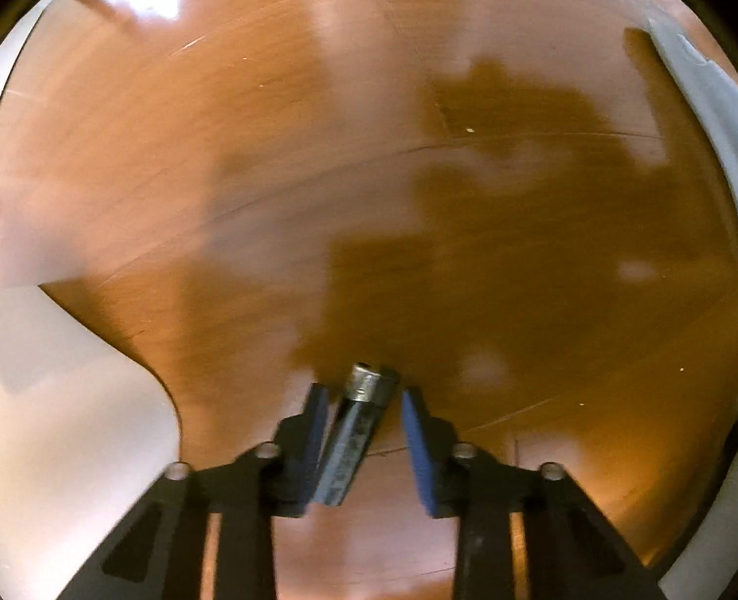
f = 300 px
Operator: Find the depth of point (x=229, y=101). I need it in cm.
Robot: About 10.6 cm from the camera.
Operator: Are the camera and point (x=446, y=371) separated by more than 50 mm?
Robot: Yes.
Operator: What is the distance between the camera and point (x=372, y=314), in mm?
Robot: That's 115 mm.
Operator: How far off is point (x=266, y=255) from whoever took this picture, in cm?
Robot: Roughly 11.4 cm from the viewpoint.
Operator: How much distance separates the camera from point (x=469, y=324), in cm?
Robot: Around 11.4 cm.
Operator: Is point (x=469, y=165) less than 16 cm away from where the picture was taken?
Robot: Yes.
